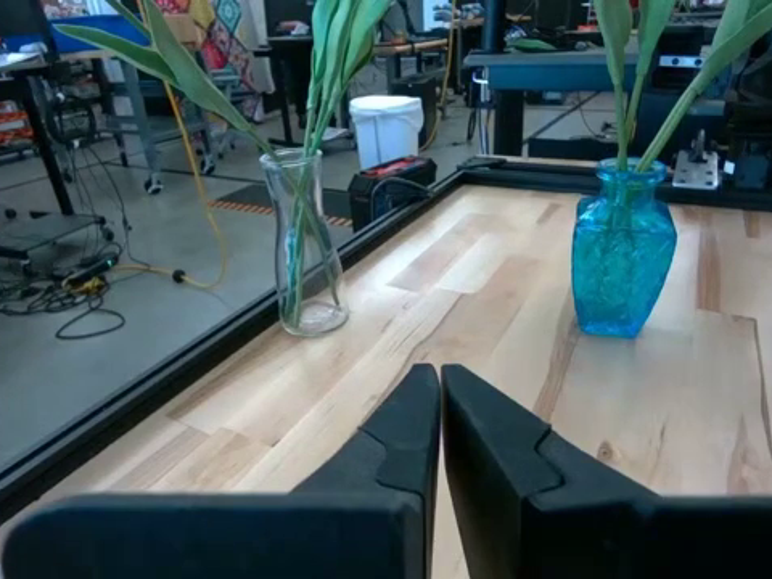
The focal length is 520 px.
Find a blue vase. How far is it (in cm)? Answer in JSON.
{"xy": [624, 234], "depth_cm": 35.8}
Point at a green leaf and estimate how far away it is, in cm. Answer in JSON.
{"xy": [139, 55], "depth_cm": 28.4}
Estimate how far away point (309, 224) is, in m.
0.399
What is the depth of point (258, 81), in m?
5.257
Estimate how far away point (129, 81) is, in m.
3.515
